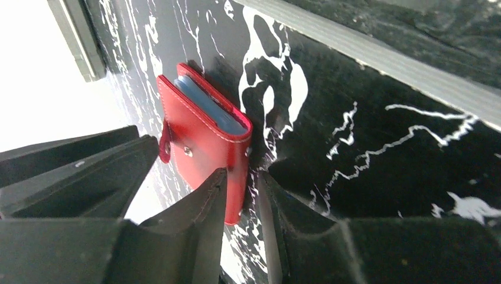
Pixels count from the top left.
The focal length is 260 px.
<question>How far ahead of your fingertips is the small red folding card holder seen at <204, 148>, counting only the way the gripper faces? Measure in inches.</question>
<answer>0.7 in</answer>
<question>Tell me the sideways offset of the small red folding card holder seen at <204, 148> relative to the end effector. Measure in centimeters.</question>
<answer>2.3 cm to the left</answer>
